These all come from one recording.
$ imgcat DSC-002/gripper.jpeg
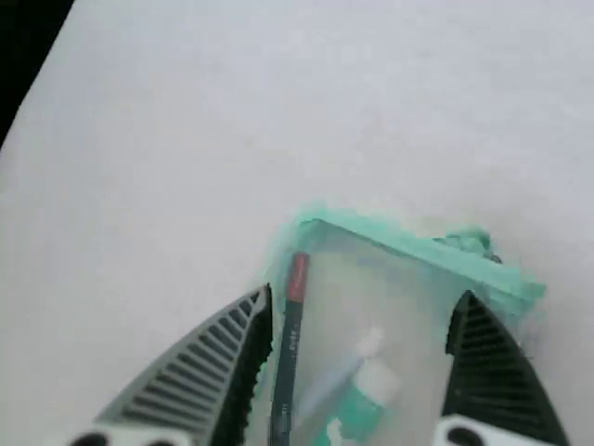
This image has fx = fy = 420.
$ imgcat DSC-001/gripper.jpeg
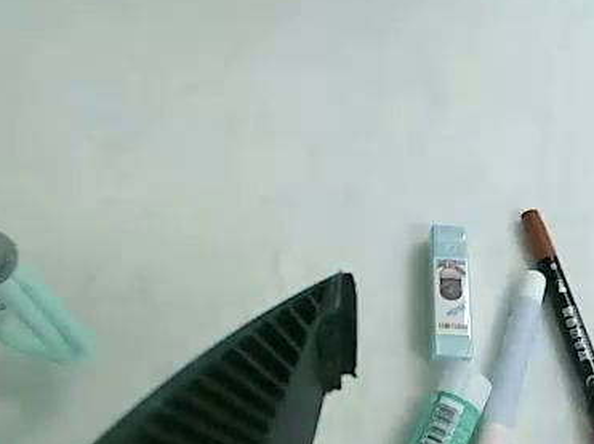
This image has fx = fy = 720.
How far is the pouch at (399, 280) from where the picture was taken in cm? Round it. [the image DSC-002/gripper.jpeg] about 21 cm
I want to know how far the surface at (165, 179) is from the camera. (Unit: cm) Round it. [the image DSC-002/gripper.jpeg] about 26 cm
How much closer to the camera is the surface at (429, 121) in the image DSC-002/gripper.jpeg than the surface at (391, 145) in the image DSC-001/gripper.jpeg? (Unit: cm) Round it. 16 cm
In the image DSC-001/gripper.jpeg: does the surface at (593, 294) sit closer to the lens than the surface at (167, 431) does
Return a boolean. false
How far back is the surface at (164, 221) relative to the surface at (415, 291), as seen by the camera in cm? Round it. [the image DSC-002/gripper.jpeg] about 5 cm
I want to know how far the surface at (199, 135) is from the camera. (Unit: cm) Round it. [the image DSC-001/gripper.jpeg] about 36 cm
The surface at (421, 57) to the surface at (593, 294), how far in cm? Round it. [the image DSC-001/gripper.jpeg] about 16 cm
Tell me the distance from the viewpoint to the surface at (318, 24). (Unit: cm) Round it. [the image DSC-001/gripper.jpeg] about 40 cm
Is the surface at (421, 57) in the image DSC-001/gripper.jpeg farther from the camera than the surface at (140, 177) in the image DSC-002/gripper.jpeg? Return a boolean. true
